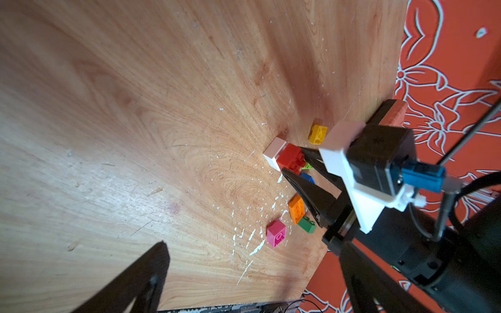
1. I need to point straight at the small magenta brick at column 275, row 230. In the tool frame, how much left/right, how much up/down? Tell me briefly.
It's 4.0cm right and 17.5cm down in the gripper's frame.
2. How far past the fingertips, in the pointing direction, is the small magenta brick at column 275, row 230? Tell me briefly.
Roughly 16.0cm ahead of the tips.
